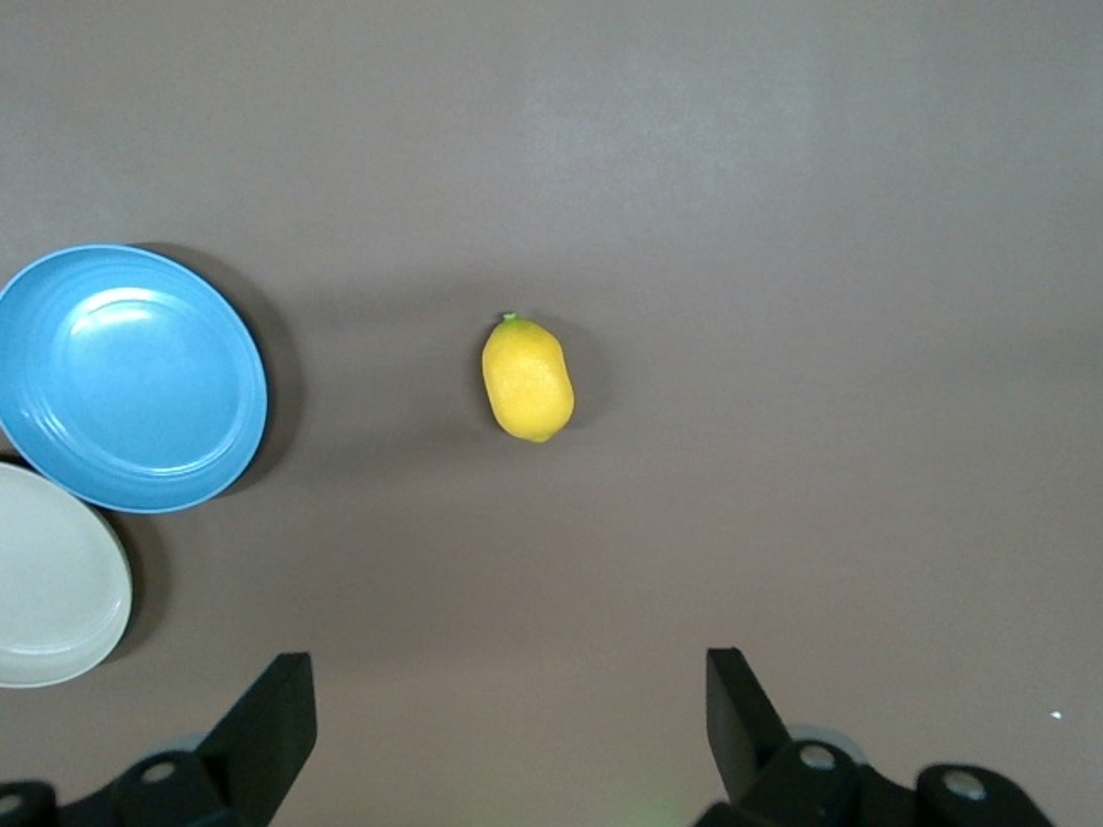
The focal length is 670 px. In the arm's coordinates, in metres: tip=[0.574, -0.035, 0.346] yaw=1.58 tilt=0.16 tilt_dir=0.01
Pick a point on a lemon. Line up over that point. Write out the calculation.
Lemon: at (526, 378)
Going straight down, the gripper lands at: (534, 385)
Offset right in the picture ≈ -0.005 m
Offset up in the picture ≈ 0.005 m
Picture right, in the arm's axes = (cos(yaw), sin(yaw)) = (cos(1.58), sin(1.58)) = (-0.009, 1.000)
Picture up, in the arm's axes = (-sin(yaw), cos(yaw)) = (-1.000, -0.009)
Move = offset right × picture right + offset up × picture up = -0.005 × (-0.009, 1.000) + 0.005 × (-1.000, -0.009) = (-0.005, -0.005) m
Goal = tip + move = (0.574, -0.035) + (-0.005, -0.005) = (0.569, -0.040) m
Length of the move = √((-0.005)² + (-0.005)²) = 0.007 m
Lined up already (within 0.02 m)? 0.007 < 0.02, so yes
